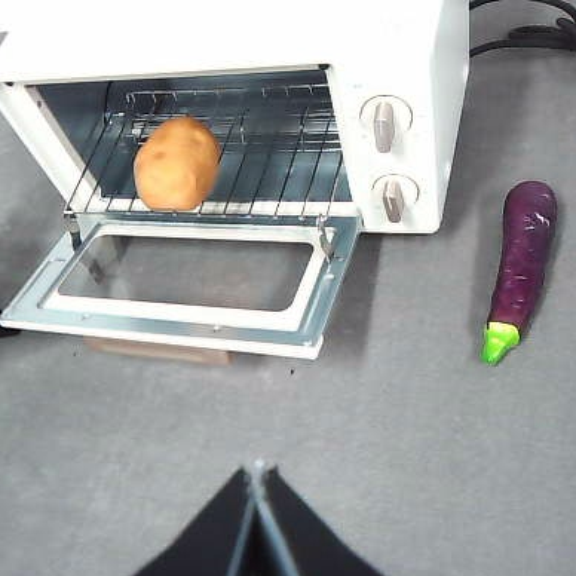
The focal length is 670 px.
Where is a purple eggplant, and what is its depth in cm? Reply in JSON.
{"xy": [520, 260], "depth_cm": 52.9}
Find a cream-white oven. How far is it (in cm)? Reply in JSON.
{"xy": [398, 45], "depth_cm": 43.2}
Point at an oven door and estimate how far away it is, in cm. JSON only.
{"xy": [165, 321], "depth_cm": 56.5}
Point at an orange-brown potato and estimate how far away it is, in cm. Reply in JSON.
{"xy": [174, 164], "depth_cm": 52.9}
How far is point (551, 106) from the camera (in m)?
0.651
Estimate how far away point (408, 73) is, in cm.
44.4
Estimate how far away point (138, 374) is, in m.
0.610
